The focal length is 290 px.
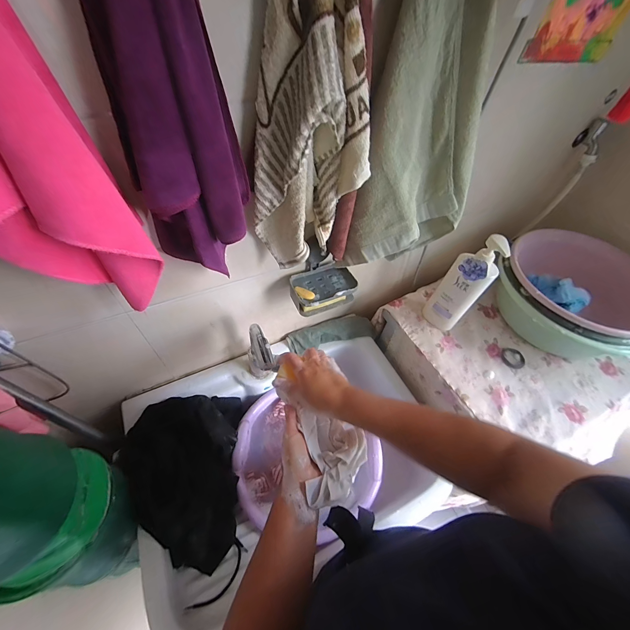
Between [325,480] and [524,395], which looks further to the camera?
[524,395]

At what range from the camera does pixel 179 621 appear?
1.631ft

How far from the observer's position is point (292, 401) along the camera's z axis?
0.449m

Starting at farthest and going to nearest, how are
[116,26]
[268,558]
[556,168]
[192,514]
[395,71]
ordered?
1. [556,168]
2. [192,514]
3. [395,71]
4. [268,558]
5. [116,26]

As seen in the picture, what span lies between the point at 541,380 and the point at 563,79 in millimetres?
683

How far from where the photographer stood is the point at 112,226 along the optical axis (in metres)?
0.313

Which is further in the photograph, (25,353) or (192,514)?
(192,514)

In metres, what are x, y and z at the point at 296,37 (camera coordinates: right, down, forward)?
(-0.019, -0.292, 0.307)

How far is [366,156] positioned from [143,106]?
25.2 centimetres

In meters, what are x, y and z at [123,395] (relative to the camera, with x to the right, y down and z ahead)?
(-0.440, 0.186, 0.671)

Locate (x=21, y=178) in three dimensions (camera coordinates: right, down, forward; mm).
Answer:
(-267, -124, 265)

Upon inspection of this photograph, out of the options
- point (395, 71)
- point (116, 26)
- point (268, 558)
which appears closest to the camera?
point (116, 26)

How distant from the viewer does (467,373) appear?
2.284 feet

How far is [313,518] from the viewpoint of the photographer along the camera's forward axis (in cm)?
36.3

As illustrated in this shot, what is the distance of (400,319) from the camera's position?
769mm

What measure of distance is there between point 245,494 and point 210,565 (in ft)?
0.418

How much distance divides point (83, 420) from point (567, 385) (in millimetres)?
1090

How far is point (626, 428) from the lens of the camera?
0.926 meters

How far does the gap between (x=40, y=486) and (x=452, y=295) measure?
75.5cm

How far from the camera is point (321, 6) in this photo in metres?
0.282

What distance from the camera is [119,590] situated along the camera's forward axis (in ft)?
2.061

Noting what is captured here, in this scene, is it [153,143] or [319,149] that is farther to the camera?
[319,149]

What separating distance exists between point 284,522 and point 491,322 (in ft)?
2.353
